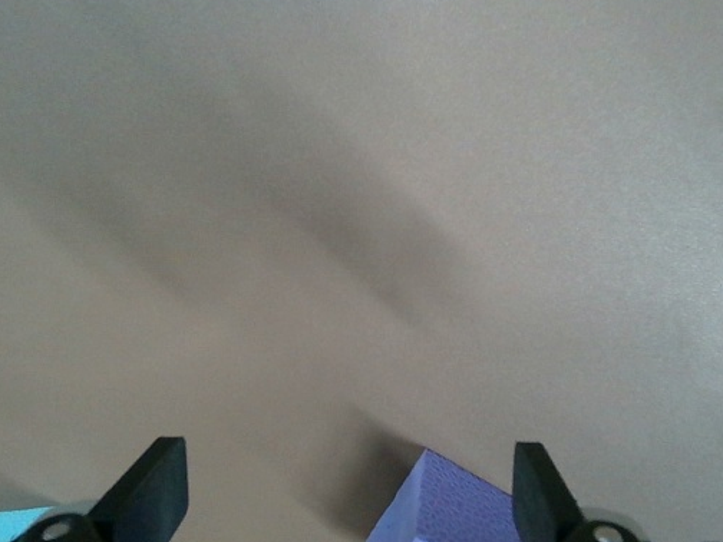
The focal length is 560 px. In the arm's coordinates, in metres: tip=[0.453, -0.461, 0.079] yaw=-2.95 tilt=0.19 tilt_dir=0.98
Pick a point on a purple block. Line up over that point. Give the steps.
Purple block: pixel (446, 539)
Where the gripper would land: (389, 355)
Gap right in the picture: about 0.027 m
Gap up in the picture: about -0.053 m
Picture right, in the arm's axes = (cos(yaw), sin(yaw)) = (cos(-2.95), sin(-2.95)) = (-0.982, -0.190)
Picture up, in the arm's axes = (-sin(yaw), cos(yaw)) = (0.190, -0.982)
Move = gap right * picture right + gap up * picture up = 0.027 * (-0.982, -0.190) + (-0.053) * (0.190, -0.982) = (-0.037, 0.047) m
Target = tip + move = (0.453, -0.461) + (-0.037, 0.047) = (0.416, -0.414) m
Distance to move = sqrt((-0.037)^2 + 0.047^2) = 0.060 m
Lined up before moving (within 0.02 m)? 0.060 >= 0.02, so no
